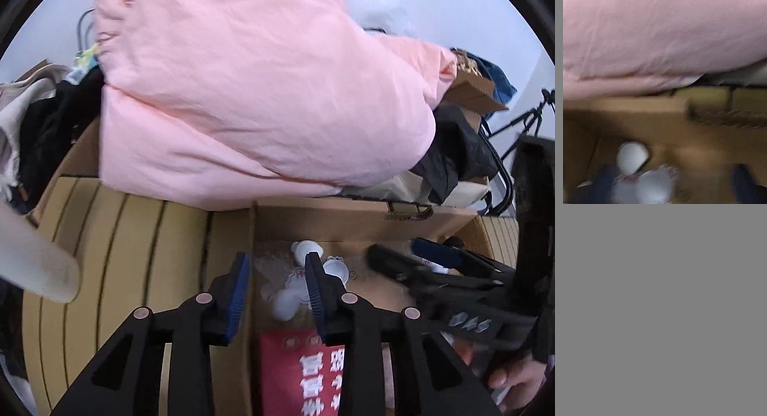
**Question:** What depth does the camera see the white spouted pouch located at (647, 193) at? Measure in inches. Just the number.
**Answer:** 6.3

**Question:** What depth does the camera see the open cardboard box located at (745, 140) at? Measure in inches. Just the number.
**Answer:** 4.9

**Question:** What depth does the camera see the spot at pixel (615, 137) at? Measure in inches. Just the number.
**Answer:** 7.4

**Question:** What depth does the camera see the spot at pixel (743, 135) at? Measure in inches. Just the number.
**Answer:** 4.6

